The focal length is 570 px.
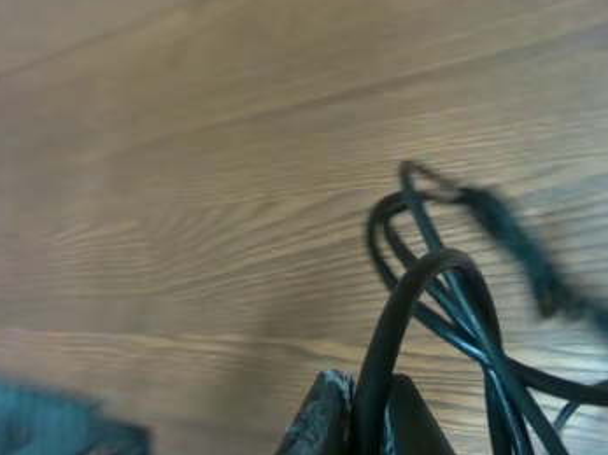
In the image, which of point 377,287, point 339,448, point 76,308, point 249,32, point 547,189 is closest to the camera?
point 339,448

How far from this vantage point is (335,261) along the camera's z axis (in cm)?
46.4

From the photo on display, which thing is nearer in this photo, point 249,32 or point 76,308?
point 249,32

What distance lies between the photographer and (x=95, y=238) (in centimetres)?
67.9

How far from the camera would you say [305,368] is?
462 mm

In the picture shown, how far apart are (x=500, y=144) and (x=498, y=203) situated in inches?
1.73

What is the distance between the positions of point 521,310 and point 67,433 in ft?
0.930

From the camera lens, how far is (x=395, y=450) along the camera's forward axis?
0.228ft

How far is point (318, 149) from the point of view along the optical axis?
49.8cm

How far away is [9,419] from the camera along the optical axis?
16.7 cm

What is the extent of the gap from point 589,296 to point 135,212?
0.474 m

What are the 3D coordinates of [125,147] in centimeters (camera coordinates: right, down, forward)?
(-20.3, -9.3, 68.3)

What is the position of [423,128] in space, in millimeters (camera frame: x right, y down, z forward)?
(94, -78, 435)

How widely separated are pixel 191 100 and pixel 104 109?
0.532 feet

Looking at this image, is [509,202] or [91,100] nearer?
[509,202]

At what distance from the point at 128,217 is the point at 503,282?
0.428 metres

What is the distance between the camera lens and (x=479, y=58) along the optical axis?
0.414 metres

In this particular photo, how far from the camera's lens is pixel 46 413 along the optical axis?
0.555ft

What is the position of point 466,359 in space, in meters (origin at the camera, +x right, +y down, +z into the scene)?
(0.111, 0.089, 0.379)

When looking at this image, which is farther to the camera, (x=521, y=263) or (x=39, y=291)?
(x=39, y=291)

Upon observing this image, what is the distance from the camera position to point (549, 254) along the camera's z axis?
356 millimetres

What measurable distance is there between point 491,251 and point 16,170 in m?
0.697

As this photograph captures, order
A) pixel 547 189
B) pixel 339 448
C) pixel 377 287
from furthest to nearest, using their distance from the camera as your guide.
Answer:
pixel 377 287 → pixel 547 189 → pixel 339 448
